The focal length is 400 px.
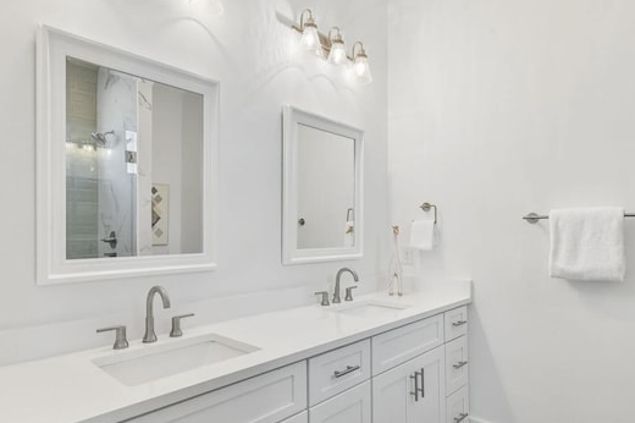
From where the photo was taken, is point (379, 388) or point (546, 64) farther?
point (546, 64)

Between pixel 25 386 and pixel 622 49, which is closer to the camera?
pixel 25 386

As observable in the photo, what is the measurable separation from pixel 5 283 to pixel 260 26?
4.80 feet

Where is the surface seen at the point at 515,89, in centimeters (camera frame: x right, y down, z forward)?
(105, -64, 220)

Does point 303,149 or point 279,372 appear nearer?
point 279,372

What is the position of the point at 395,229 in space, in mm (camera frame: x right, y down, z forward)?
(485, 115, 2533)

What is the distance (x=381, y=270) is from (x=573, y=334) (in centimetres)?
104

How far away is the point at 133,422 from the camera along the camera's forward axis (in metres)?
0.84

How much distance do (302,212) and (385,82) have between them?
1184 millimetres

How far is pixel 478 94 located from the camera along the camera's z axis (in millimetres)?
2327

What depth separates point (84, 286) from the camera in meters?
1.24

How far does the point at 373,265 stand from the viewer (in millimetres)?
2515

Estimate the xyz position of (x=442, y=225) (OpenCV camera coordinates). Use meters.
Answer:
(0.74, 0.09, 2.41)

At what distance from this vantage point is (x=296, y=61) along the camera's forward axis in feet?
6.72

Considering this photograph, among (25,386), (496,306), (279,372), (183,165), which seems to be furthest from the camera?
(496,306)

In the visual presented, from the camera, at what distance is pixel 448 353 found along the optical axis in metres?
2.07

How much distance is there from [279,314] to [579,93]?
5.85 feet

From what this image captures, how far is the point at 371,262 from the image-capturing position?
2508 mm

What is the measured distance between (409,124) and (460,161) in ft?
1.41

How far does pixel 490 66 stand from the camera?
229 cm

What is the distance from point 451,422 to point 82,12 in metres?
2.40

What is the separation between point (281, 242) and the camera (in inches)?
75.1

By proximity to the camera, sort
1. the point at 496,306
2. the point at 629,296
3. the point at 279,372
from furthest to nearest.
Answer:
the point at 496,306 → the point at 629,296 → the point at 279,372
